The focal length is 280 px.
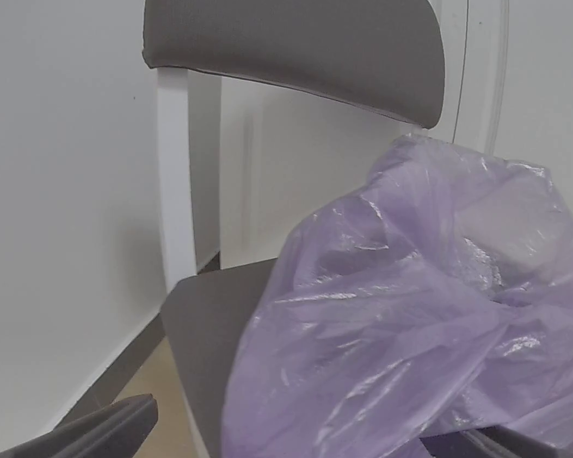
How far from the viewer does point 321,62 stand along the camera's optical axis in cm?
23.6

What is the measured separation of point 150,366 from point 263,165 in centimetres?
57.4

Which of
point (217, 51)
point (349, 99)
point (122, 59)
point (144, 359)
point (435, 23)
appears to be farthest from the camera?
point (144, 359)

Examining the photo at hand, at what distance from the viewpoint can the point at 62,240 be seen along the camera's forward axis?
0.392m

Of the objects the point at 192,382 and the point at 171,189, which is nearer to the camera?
the point at 192,382

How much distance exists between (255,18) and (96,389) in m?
0.671

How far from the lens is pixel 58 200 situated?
0.376 metres

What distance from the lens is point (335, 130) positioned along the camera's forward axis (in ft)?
1.500

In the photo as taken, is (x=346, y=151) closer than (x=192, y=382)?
No

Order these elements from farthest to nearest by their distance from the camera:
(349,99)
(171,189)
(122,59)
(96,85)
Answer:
(122,59)
(96,85)
(349,99)
(171,189)

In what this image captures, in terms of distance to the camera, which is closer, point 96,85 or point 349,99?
point 349,99

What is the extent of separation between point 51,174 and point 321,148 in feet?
1.432

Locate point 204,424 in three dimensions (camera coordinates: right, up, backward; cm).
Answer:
(-4.0, -9.3, -11.3)

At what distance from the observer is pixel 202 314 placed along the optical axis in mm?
189

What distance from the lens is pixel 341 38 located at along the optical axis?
24.0cm

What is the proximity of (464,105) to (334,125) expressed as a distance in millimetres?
220

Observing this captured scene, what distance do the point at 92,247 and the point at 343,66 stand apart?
502 millimetres

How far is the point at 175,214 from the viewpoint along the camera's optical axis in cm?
23.5

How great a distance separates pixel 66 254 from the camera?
40.1cm

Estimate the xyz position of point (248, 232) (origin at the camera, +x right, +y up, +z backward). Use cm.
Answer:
(-7.4, -0.6, -54.7)

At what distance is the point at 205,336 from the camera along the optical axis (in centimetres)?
16.6

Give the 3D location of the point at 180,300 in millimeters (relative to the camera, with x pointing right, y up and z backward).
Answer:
(-85, -56, -212)

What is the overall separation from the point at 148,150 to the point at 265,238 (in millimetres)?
334
